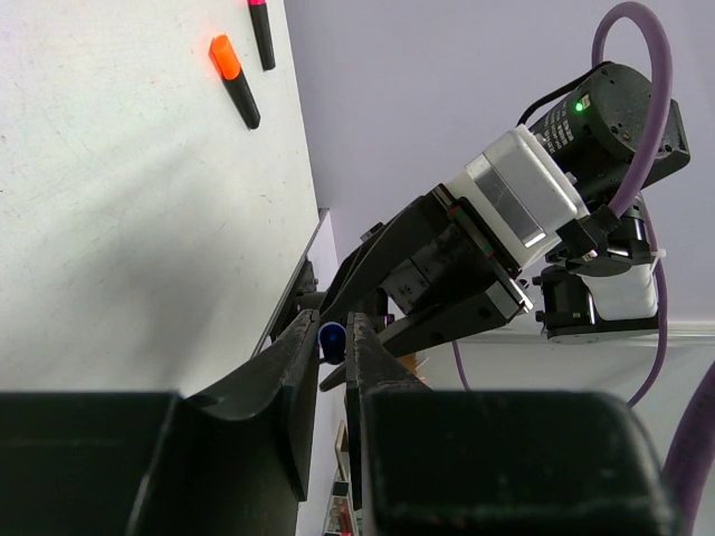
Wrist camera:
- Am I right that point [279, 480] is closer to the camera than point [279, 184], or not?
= Yep.
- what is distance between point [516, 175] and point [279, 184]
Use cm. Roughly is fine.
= 48
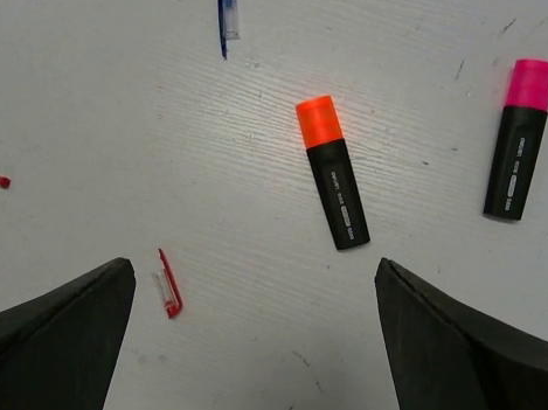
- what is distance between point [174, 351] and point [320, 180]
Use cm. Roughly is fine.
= 16
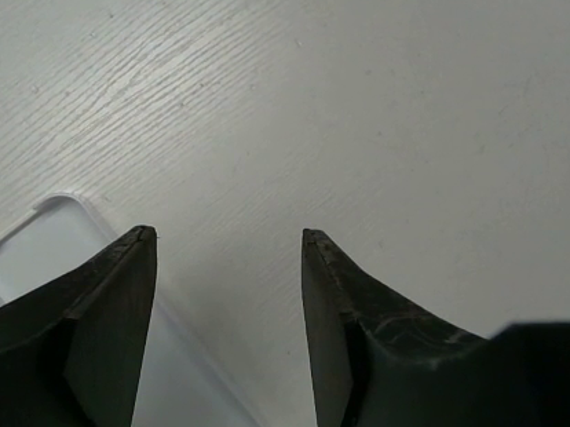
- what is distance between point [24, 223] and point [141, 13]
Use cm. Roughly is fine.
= 16
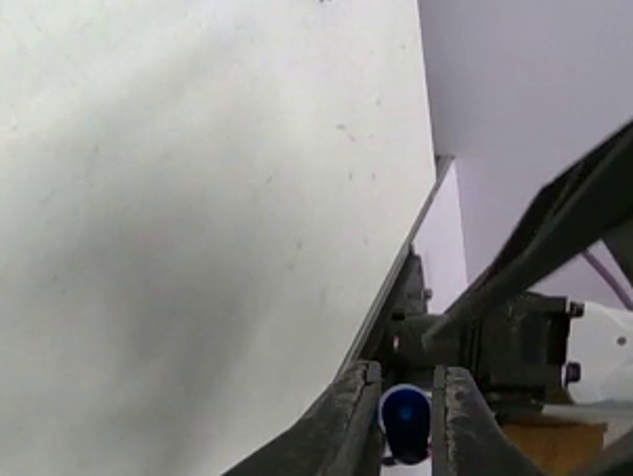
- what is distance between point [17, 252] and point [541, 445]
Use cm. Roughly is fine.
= 82
